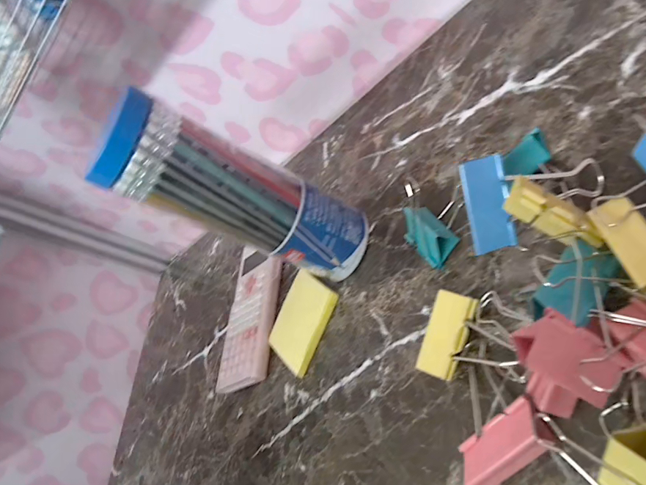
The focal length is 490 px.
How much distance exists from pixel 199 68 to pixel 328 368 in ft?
1.201

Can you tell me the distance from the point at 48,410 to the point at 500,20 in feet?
2.612

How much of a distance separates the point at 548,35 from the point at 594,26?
0.038m

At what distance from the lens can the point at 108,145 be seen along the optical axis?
1.135ft

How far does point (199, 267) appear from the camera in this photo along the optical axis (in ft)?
2.579

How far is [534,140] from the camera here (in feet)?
0.985

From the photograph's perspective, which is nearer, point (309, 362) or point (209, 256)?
point (309, 362)

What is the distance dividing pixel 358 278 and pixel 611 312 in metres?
0.233

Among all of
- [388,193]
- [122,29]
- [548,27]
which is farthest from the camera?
[122,29]

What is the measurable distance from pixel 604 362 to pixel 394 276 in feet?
0.659

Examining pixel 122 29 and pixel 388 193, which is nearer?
pixel 388 193

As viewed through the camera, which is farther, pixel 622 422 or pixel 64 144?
pixel 64 144

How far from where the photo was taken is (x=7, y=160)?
0.798 meters

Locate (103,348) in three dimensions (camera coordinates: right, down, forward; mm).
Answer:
(-340, 160, 892)

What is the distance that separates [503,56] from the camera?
0.372 metres

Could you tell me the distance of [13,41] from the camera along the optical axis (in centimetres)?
43.4

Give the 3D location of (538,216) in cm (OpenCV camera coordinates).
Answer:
(11.7, -1.4, 24.8)

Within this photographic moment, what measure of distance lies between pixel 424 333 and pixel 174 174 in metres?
0.200

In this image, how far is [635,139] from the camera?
0.252 metres

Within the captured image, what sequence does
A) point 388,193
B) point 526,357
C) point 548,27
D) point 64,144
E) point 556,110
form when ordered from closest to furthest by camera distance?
point 526,357 → point 556,110 → point 548,27 → point 388,193 → point 64,144

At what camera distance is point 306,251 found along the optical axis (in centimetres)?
42.1

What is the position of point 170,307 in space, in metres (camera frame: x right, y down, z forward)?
(-0.223, 0.095, 0.830)

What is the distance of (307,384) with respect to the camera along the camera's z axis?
44.4 cm
